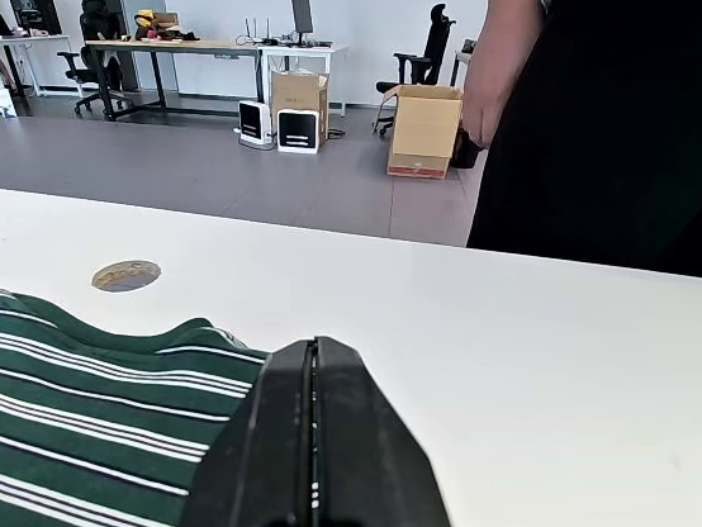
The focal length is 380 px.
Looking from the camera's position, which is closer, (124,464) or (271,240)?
(124,464)

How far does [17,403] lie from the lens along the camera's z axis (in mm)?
194

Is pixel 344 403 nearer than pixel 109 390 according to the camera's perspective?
Yes

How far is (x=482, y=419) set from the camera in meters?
0.224

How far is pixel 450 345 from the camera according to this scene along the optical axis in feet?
0.906

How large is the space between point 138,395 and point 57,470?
0.051 meters

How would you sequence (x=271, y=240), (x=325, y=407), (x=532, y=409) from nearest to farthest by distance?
(x=325, y=407), (x=532, y=409), (x=271, y=240)

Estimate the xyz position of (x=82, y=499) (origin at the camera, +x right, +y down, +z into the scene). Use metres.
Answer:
(-0.117, 0.103, 0.152)

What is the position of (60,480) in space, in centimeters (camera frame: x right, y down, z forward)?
(-13.2, 9.8, 15.8)

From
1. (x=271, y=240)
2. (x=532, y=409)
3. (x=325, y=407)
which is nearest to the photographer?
(x=325, y=407)

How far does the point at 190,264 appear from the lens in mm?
338

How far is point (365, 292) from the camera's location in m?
0.321

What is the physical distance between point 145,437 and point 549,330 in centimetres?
28.2

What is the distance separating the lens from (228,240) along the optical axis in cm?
37.4

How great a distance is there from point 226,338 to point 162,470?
92mm

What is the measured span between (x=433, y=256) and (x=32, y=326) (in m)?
0.326

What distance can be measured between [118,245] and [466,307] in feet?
1.055

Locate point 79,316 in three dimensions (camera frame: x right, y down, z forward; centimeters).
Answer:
(-20.6, 4.0, 27.9)

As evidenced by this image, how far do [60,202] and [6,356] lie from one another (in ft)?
0.869

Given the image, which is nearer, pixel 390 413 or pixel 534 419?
pixel 390 413

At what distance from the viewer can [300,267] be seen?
0.344 metres

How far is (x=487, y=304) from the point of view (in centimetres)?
31.8

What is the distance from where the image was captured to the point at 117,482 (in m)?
0.160
